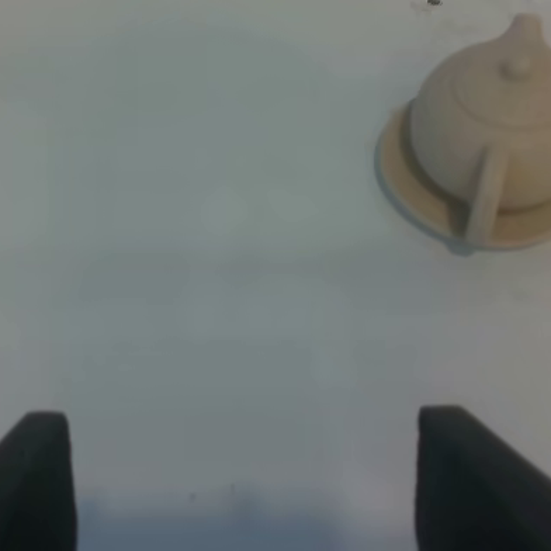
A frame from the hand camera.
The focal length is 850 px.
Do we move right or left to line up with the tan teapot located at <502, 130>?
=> right
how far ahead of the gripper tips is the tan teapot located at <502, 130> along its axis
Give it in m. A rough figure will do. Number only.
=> 0.28
